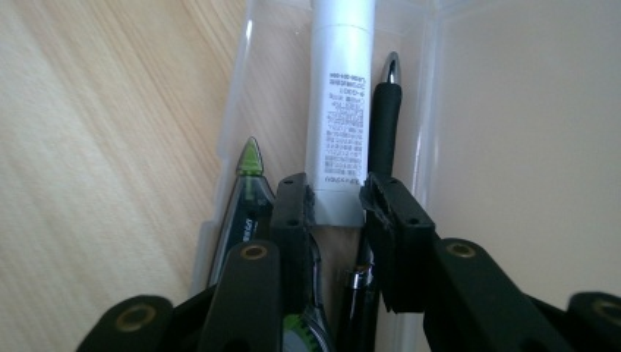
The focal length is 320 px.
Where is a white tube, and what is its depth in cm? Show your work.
Position in the image: (343, 18)
Edges: (309, 111), (368, 114)
Size in pixels = sqrt((368 - 309)**2 + (114 - 111)**2) = 59 px
Real size ~ 1.7 cm
Distance from the camera = focal length * real size / size in pixels = 320 * 1.7 / 59 = 9.2 cm
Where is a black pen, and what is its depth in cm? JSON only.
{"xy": [361, 297], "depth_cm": 10.8}
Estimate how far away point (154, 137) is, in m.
0.12
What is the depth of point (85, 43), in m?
0.12
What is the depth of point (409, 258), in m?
0.07
